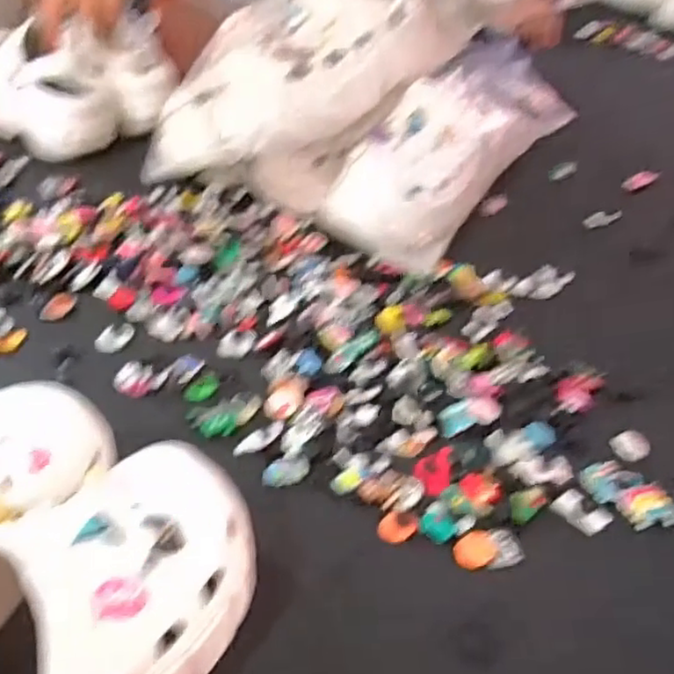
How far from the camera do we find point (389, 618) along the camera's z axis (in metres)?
0.41

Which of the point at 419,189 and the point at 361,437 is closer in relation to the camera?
the point at 361,437

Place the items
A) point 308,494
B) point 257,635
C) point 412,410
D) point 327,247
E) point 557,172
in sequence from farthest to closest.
1. point 557,172
2. point 327,247
3. point 412,410
4. point 308,494
5. point 257,635

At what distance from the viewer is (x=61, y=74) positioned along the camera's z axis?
81.4 centimetres

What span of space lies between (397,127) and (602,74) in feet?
2.40

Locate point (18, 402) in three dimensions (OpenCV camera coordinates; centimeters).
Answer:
(-19.6, 4.1, 39.0)

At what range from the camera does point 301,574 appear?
425mm

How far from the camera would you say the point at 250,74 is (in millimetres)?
668

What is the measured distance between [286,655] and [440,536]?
0.427 ft

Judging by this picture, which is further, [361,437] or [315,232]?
[315,232]

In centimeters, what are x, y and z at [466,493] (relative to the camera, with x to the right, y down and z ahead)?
(9.1, 11.4, 46.8)

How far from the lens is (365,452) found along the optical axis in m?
0.49

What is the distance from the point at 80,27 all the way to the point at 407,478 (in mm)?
709

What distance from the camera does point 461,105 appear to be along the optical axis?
2.401 feet

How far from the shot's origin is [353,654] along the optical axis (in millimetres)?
388

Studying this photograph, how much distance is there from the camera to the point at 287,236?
27.85 inches

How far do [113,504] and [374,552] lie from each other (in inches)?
7.38

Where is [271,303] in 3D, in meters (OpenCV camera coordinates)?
(-0.063, -0.027, 0.629)

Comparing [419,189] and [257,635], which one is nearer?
[257,635]

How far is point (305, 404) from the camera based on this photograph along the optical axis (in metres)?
0.52

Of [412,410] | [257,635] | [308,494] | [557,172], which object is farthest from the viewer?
[557,172]

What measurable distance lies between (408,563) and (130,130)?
665 millimetres

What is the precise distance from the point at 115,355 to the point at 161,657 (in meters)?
0.32
